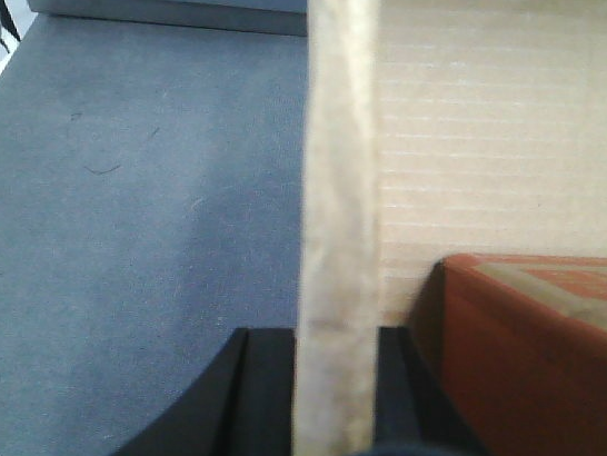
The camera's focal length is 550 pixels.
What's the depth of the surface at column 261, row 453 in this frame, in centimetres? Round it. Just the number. 8
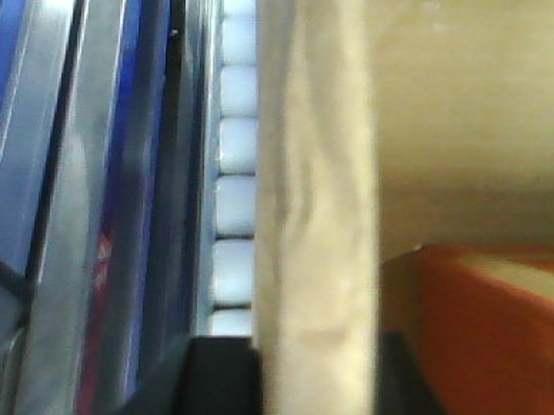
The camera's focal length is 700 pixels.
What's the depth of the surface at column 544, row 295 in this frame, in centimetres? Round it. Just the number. 19
